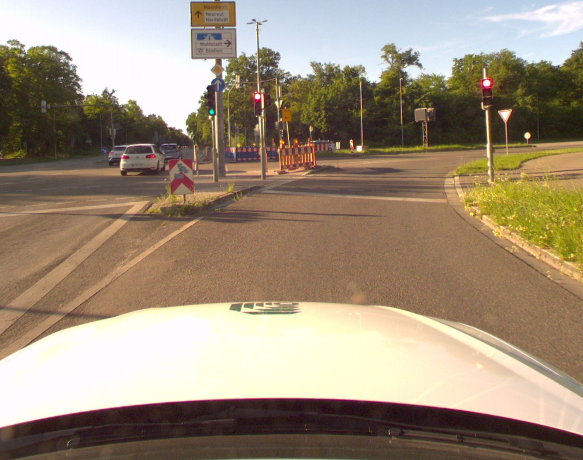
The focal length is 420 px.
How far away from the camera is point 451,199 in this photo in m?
10.8

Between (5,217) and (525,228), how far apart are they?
9.48 meters

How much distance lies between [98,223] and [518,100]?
81.9 meters

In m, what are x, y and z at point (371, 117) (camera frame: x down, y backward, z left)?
(-17.53, -65.91, -12.61)

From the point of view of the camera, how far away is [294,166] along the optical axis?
18.4m

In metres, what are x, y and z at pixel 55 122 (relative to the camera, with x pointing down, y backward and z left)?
(-18.26, -69.32, 41.53)

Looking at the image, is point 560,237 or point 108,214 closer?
point 560,237

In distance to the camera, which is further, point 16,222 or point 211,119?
point 211,119

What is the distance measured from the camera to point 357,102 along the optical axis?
69386 millimetres

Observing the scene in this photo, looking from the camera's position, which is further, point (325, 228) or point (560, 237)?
point (325, 228)

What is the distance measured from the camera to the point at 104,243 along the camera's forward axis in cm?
632

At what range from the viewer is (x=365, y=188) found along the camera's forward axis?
12.9 m

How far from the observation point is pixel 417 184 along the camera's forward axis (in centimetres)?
1406

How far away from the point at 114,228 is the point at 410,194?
25.4ft

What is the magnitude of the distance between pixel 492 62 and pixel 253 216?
83461 mm

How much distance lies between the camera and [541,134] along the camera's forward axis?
76.7m

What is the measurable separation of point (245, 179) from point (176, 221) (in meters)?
8.01

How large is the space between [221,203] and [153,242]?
3.65m

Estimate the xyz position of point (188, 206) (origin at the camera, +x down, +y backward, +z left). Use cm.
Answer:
(-48, -870, 216)

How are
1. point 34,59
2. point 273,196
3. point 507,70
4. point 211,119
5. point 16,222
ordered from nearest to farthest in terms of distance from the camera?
point 16,222 → point 273,196 → point 211,119 → point 34,59 → point 507,70

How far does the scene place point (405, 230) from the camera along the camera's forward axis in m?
7.36

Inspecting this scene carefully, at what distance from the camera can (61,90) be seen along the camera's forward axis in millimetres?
67416

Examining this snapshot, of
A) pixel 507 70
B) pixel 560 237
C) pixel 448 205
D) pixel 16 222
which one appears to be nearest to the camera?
pixel 560 237
